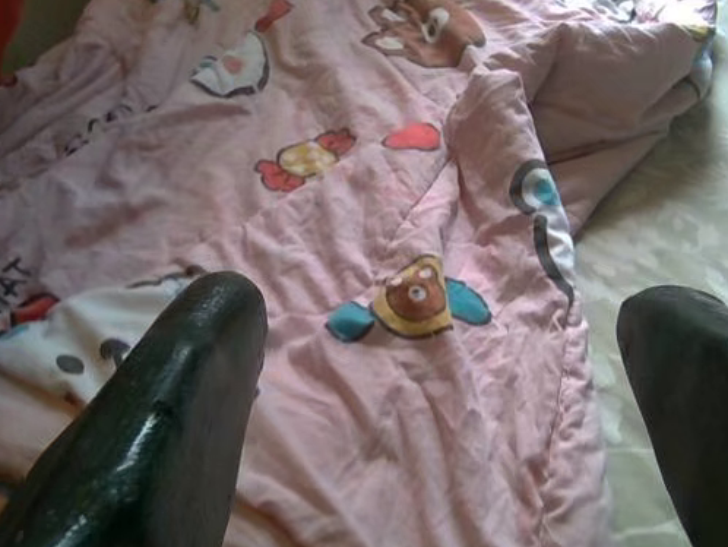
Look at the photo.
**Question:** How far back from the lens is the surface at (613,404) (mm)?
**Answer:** 435 mm

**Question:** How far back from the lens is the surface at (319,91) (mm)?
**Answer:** 730 mm

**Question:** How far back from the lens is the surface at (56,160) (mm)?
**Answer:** 657 mm

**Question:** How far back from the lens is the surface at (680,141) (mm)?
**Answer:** 671 mm

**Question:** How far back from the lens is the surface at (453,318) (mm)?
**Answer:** 459 mm

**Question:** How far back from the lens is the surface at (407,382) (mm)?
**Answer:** 416 mm

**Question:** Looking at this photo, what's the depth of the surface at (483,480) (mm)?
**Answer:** 372 mm

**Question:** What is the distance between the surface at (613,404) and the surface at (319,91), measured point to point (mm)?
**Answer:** 500 mm

